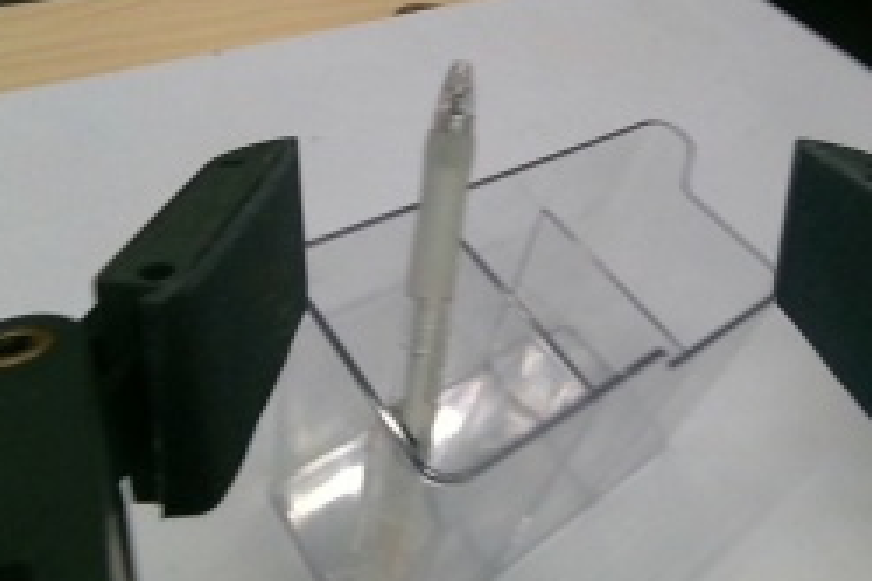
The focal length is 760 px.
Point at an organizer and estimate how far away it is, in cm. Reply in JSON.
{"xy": [614, 288], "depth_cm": 24.1}
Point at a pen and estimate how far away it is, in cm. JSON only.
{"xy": [450, 138], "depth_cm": 16.8}
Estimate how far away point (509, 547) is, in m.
0.207
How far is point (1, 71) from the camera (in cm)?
35.2
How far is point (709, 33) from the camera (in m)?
0.507
